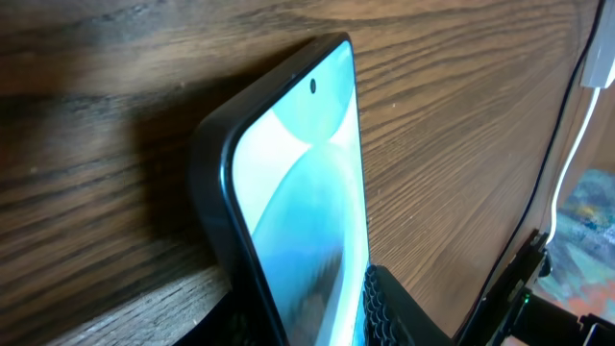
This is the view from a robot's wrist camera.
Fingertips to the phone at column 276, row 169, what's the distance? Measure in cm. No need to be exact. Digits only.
4
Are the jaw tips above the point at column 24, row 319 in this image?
yes
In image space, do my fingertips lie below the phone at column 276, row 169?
yes
